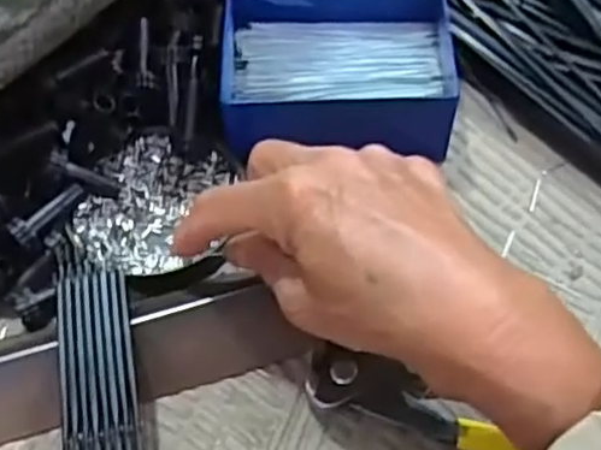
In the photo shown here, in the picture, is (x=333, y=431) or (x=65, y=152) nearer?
(x=333, y=431)

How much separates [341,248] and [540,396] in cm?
7.5

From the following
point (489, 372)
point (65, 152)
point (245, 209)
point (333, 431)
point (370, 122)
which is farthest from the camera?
point (370, 122)

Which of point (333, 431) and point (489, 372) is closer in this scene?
point (489, 372)

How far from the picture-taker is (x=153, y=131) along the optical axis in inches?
15.00

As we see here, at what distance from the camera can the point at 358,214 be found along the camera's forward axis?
25.5 cm

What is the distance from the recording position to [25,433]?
31.0cm

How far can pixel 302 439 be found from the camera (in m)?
0.309

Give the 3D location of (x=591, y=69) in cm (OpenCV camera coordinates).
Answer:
(14.1, -7.5, 38.4)

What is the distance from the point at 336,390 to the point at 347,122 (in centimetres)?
14.8

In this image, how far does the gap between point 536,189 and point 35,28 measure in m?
0.241

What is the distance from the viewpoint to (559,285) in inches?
13.76

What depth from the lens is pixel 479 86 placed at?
40.7cm

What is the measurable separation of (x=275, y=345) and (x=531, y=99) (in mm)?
182

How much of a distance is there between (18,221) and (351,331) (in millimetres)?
167

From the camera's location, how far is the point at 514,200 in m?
0.373

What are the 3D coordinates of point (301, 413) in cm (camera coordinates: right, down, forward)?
(0.0, 7.7, 31.5)

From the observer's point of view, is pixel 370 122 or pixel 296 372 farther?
pixel 370 122

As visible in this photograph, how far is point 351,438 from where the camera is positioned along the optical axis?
30.9cm

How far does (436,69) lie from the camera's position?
386 millimetres

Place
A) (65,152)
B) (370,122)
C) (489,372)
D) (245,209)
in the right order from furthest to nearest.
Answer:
(370,122) → (65,152) → (245,209) → (489,372)

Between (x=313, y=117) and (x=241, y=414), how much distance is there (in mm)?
158

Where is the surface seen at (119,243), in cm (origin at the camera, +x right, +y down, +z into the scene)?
(-8.4, 0.9, 35.7)
